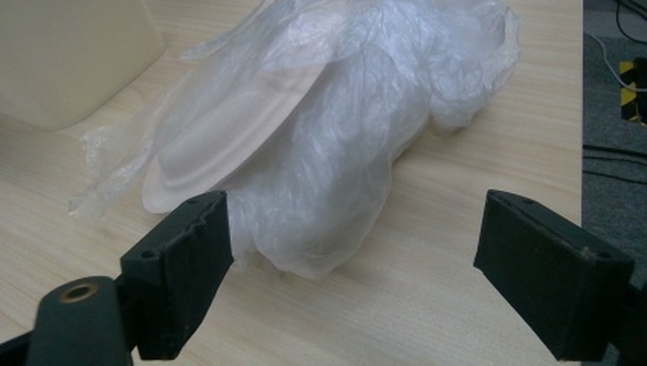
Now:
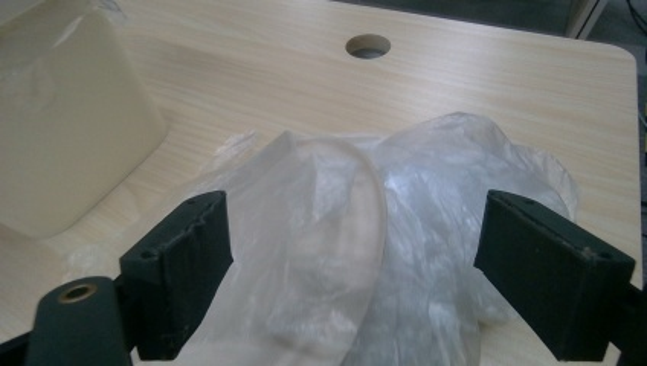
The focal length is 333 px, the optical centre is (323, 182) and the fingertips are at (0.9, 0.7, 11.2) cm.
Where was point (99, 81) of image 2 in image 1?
out of view
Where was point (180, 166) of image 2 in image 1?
[178, 70]
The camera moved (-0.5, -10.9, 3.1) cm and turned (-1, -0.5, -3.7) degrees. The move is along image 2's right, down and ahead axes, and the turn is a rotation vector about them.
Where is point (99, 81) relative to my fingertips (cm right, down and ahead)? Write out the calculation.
Match in image 1: out of view, so can't triangulate
Estimated depth ≈ 23.3 cm
Right of the camera ≈ -15.8 cm
Down from the camera ≈ -7.2 cm
From the fingertips = (right, down, depth) − fingertips = (-15.8, -7.2, 23.3) − (0.9, 0.7, 11.2) = (-16.7, -7.9, 12.1) cm
Between the fingers? no
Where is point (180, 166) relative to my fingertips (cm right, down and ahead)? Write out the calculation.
Match in image 1: (178, 70)
Lens distortion: small
Without the rotation = (178, 70) rotated by (1, 0.5, 3.7) degrees = (188, 55)
Parallax in y = 55 − 166 = -111 px
Pixels from centre = 55 − 182 = -127 px
Depth = (focal length × move down − pixels from centre × move ahead) ÷ parallax = (333 × (-10.9) − (-127) × 3.1) ÷ (-111) = (-3629.7 − (-393.7)) ÷ (-111) = -3236 ÷ (-111) = 29.2 cm
Right of the camera = (x − centre x) × depth ÷ focal length = (180 − 323) × 29.2 ÷ 333 = -12.5 cm
Down from the camera = (y − centre y) × depth ÷ focal length = (166 − 182) × 29.2 ÷ 333 = -1.4 cm
From the fingertips = (right, down, depth) − fingertips = (-12.5, -1.4, 29.2) − (0.9, 0.7, 11.2) = (-13.4, -2.1, 18.0) cm
Between the fingers? no
